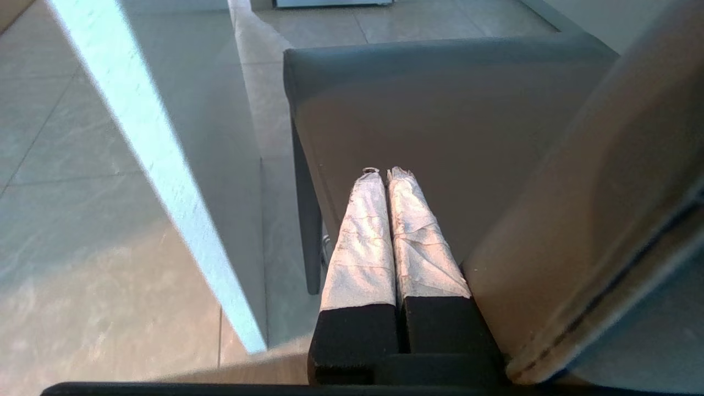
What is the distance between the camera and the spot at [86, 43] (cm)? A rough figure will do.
The spot at [86, 43] appears at a camera distance of 24 centimetres.
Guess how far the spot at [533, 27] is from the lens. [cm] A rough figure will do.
The distance from the camera to the spot at [533, 27] is 183 centimetres.
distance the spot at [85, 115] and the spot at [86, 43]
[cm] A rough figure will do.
Measured point to point, the spot at [85, 115] and the spot at [86, 43] are 131 centimetres apart.
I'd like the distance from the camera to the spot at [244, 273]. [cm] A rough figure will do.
The z-distance from the camera to the spot at [244, 273] is 62 centimetres.
